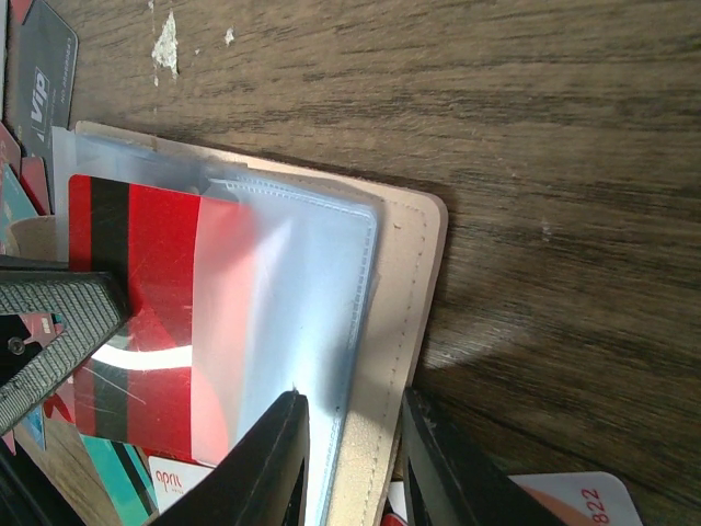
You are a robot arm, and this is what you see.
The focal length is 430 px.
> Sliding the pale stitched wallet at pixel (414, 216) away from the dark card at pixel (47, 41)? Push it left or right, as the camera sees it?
right
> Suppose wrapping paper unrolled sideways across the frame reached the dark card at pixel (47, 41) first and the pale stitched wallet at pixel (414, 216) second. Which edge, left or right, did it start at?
left
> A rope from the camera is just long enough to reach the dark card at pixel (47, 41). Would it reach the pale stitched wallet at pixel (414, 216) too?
yes
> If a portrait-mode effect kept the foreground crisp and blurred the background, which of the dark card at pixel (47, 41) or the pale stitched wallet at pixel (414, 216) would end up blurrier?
the dark card
